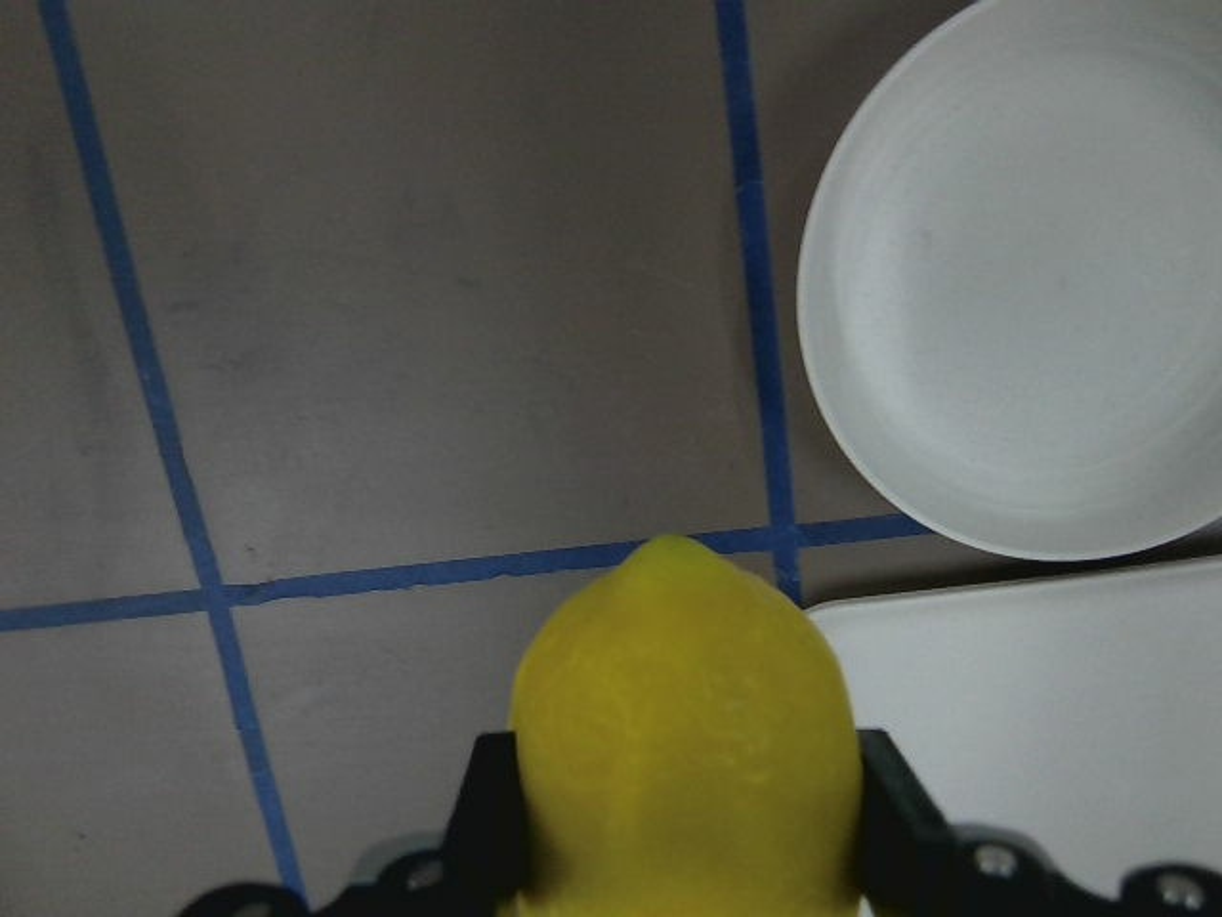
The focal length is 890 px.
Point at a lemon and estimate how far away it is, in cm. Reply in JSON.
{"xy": [690, 763], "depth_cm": 13.1}
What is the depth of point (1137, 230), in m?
0.315
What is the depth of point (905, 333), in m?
0.327
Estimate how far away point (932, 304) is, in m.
0.324
